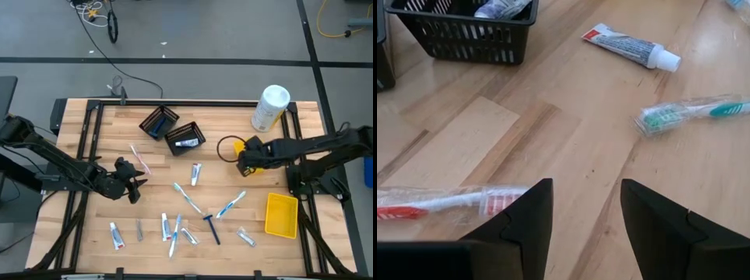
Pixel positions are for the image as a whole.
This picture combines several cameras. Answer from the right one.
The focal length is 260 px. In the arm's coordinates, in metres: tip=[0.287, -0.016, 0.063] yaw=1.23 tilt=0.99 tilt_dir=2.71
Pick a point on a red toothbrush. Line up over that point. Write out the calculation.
Red toothbrush: at (409, 204)
Spot straight below the gripper: (565, 242)
Error right in the image ≈ -0.097 m
Error up in the image ≈ 0.016 m
Image right, in the arm's axes = (cos(yaw), sin(yaw)) = (cos(1.23), sin(1.23)) = (0.334, 0.942)
Image up, in the arm's axes = (-sin(yaw), cos(yaw)) = (-0.942, 0.334)
Move = error right × image right + error up × image up = -0.097 × (0.334, 0.942) + 0.016 × (-0.942, 0.334) = (-0.047, -0.086) m
New position = tip + move = (0.287, -0.016) + (-0.047, -0.086) = (0.240, -0.102) m
Length of the move = √((-0.047)² + (-0.086)²) = 0.098 m
Lined up already (within 0.02 m)? 0.098 ≥ 0.02, so no
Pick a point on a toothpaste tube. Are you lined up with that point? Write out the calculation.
Toothpaste tube: at (630, 49)
Spot straight below the gripper: (565, 242)
Error right in the image ≈ 0.062 m
Error up in the image ≈ 0.182 m
Image right, in the arm's axes = (cos(yaw), sin(yaw)) = (cos(1.23), sin(1.23)) = (0.334, 0.942)
Image up, in the arm's axes = (-sin(yaw), cos(yaw)) = (-0.942, 0.334)
Move = error right × image right + error up × image up = 0.062 × (0.334, 0.942) + 0.182 × (-0.942, 0.334) = (-0.151, 0.119) m
New position = tip + move = (0.287, -0.016) + (-0.151, 0.119) = (0.136, 0.103) m
Length of the move = √((-0.151)² + 0.119²) = 0.192 m
Lined up (within 0.02 m)? 0.192 ≥ 0.02, so no
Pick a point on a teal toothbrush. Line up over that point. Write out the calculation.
Teal toothbrush: at (707, 112)
Spot straight below the gripper: (565, 242)
Error right in the image ≈ 0.124 m
Error up in the image ≈ 0.112 m
Image right, in the arm's axes = (cos(yaw), sin(yaw)) = (cos(1.23), sin(1.23)) = (0.334, 0.942)
Image up, in the arm's axes = (-sin(yaw), cos(yaw)) = (-0.942, 0.334)
Move = error right × image right + error up × image up = 0.124 × (0.334, 0.942) + 0.112 × (-0.942, 0.334) = (-0.064, 0.154) m
New position = tip + move = (0.287, -0.016) + (-0.064, 0.154) = (0.223, 0.138) m
Length of the move = √((-0.064)² + 0.154²) = 0.167 m
Lined up already (within 0.02 m)? 0.167 ≥ 0.02, so no
